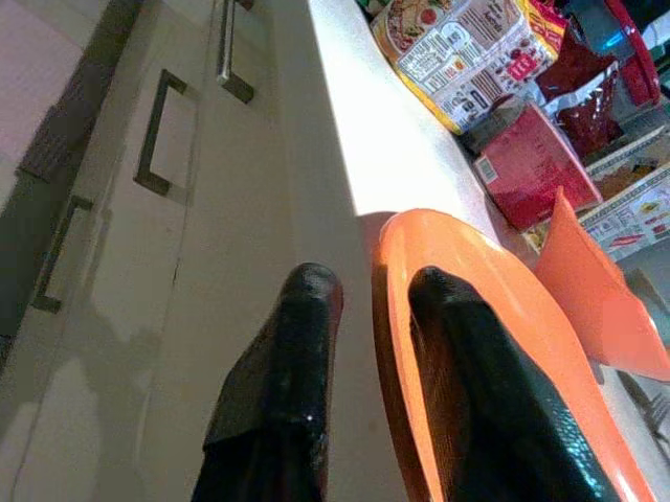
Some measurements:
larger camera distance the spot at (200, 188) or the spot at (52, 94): the spot at (52, 94)
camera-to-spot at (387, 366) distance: 9.6 centimetres
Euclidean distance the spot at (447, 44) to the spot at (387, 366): 36.8 centimetres
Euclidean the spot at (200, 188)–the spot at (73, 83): 92.3 centimetres
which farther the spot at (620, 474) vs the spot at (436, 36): the spot at (436, 36)
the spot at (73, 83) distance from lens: 101.4 centimetres
